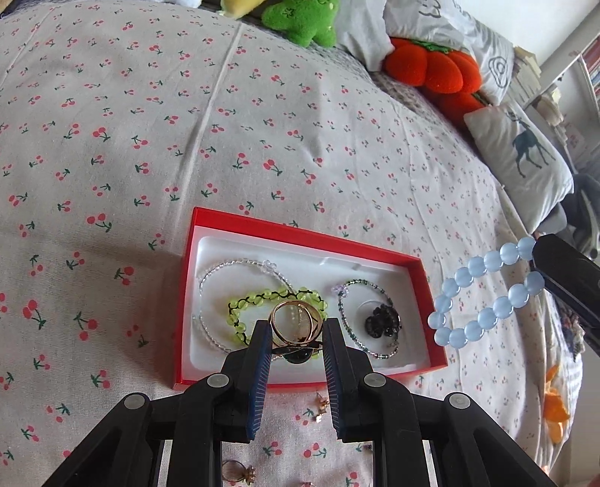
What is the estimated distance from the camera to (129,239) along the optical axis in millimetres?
160

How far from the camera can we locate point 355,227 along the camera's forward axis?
273 mm

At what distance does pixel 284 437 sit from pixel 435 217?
1.181 ft

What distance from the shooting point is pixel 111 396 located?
0.365 feet

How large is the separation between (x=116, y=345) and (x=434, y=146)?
547mm

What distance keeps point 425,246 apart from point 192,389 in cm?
31.6

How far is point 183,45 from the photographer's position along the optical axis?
0.24 m

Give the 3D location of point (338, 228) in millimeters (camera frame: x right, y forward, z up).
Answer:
(37, 262, 23)

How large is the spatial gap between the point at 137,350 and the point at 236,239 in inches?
3.58

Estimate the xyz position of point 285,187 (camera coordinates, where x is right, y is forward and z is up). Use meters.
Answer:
(-0.013, 0.244, 0.058)

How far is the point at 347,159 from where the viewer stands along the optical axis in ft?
1.06

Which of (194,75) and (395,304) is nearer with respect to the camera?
(395,304)

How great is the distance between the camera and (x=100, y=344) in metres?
0.12

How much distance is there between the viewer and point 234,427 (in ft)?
0.21

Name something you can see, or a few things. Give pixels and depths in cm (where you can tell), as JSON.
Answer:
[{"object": "orange plush", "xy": [431, 71], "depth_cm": 57.9}, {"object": "dark bead bracelet", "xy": [343, 311]}, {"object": "green bead bracelet", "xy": [248, 304]}, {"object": "blue bead bracelet", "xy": [484, 296]}, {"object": "clear bead bracelet", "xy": [240, 267]}, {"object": "red box", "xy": [300, 235], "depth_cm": 17.4}]

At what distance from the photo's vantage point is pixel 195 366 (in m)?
0.12

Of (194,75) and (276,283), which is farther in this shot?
(194,75)

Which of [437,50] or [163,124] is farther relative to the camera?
[437,50]
